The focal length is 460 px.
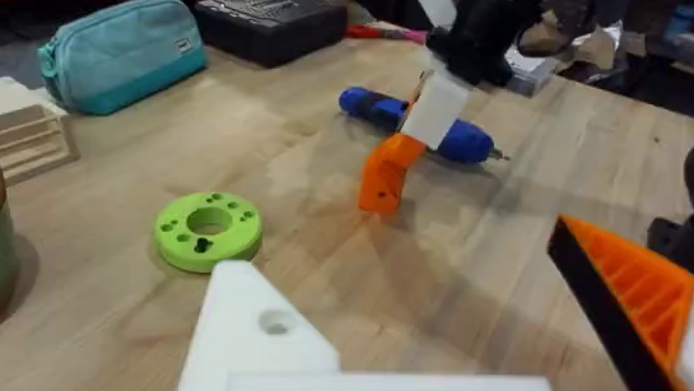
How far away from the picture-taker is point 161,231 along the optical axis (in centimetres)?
37.6

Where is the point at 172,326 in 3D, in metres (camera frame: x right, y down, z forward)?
(-0.125, 0.094, 0.327)

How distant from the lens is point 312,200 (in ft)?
1.543

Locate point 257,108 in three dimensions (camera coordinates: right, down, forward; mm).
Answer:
(-118, -114, 612)

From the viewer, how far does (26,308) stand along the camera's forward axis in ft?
1.057

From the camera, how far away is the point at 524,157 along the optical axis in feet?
1.980

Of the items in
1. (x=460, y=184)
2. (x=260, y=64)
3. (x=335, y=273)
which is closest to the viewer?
(x=335, y=273)

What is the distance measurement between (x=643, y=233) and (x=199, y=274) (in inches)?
17.99

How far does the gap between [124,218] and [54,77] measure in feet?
0.717

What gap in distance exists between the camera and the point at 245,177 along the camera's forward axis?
19.08 inches

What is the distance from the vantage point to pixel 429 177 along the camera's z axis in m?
0.533

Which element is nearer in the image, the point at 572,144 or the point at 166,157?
the point at 166,157

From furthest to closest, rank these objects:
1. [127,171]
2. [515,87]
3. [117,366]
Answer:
[515,87]
[127,171]
[117,366]

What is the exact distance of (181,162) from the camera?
49.3cm

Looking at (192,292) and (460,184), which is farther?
(460,184)

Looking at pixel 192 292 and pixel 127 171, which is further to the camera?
pixel 127 171

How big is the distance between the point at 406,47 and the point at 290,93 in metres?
0.325

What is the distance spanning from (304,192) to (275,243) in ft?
0.276

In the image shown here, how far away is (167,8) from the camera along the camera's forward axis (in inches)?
24.51

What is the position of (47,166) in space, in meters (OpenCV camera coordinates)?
(-0.292, -0.028, 0.448)

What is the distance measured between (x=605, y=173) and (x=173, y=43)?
591 millimetres

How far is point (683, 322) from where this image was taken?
0.371ft

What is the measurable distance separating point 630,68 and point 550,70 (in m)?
1.025
